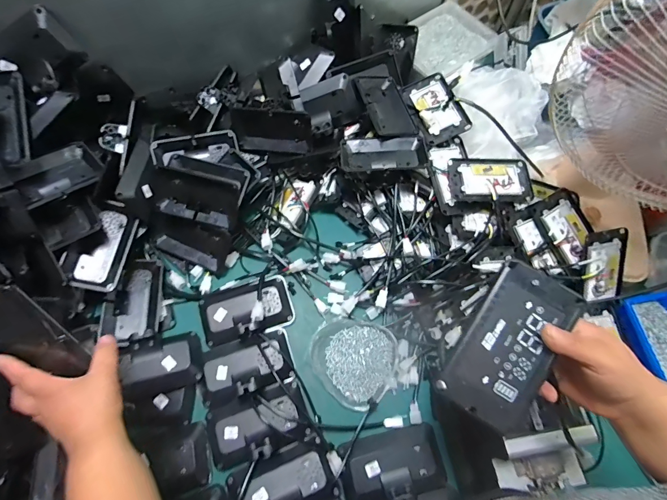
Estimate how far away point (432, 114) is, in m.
0.710
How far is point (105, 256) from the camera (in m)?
0.629
